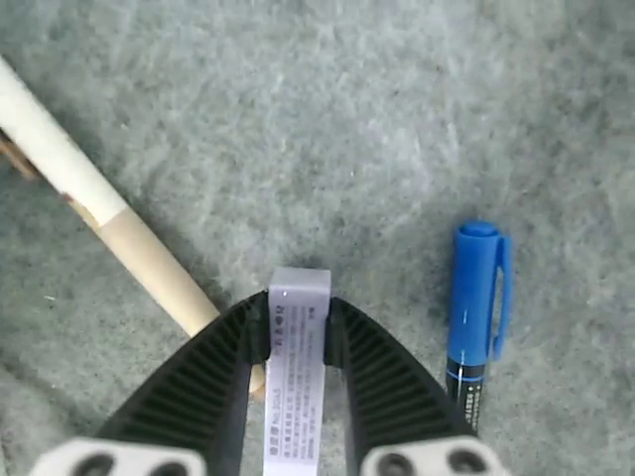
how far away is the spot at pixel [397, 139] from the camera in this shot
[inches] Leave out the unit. 4.8
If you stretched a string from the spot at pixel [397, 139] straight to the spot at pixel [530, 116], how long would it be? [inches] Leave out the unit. 1.4
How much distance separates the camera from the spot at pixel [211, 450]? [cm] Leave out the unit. 7.9
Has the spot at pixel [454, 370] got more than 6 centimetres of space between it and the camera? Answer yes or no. Yes.
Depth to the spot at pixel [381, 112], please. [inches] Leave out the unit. 4.7
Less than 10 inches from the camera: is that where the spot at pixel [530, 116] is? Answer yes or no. Yes.
